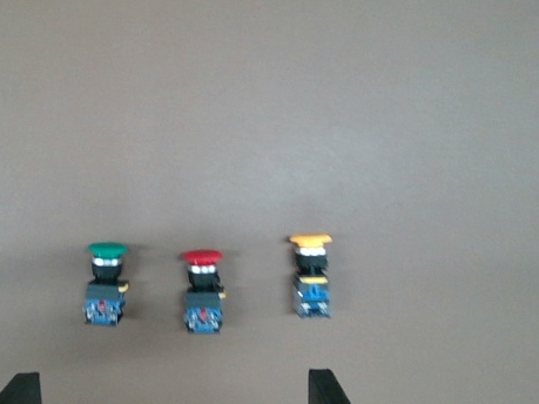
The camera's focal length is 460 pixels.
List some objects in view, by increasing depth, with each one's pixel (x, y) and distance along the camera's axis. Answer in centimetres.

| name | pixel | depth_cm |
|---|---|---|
| yellow-topped toy figure | [311, 291] | 42.8 |
| red-topped toy figure | [203, 312] | 44.0 |
| green-topped toy figure | [105, 302] | 44.3 |

